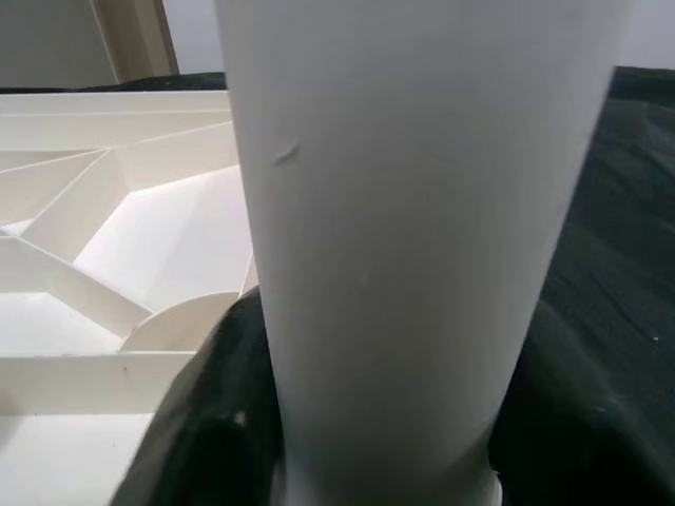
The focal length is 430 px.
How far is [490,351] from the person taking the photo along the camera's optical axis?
53 mm

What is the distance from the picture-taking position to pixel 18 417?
144 millimetres

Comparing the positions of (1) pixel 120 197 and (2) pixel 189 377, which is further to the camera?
(1) pixel 120 197

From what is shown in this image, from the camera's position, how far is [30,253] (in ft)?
0.647

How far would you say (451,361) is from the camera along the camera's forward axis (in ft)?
0.170

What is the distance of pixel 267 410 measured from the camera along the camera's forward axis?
0.192 feet

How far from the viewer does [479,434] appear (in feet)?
0.193

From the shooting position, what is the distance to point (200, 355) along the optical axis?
0.213 ft

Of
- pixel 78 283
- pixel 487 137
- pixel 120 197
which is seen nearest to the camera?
pixel 487 137

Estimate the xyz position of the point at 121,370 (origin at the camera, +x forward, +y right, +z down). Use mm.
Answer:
(140, -71, 40)

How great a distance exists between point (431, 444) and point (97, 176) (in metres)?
0.269

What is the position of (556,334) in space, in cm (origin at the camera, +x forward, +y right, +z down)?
(6.1, 3.1, 1.2)

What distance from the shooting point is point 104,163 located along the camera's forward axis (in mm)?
269

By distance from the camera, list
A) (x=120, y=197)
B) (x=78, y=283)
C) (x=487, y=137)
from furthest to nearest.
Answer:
(x=120, y=197) > (x=78, y=283) > (x=487, y=137)

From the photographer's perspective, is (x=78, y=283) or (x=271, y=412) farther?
(x=78, y=283)

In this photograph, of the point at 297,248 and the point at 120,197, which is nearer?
the point at 297,248

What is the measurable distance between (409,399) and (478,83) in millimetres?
38

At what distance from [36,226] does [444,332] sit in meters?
0.232

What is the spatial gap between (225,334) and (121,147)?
0.847ft

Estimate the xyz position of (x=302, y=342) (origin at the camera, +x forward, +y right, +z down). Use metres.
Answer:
(0.054, -0.005, 0.012)

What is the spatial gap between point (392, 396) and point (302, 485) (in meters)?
0.026

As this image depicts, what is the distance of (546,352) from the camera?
59mm
